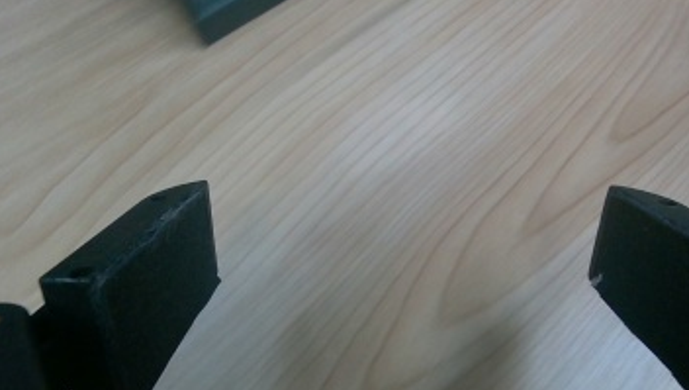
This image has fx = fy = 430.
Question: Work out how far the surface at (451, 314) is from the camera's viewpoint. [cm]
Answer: About 12.1 cm.

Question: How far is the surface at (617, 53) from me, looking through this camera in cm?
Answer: About 15.8 cm.

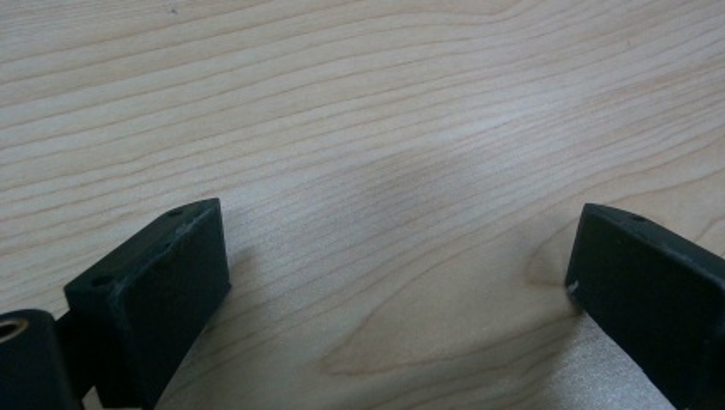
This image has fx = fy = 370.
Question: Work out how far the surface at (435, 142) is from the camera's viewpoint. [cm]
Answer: About 11.8 cm.

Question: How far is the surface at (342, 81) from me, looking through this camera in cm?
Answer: About 12.9 cm.

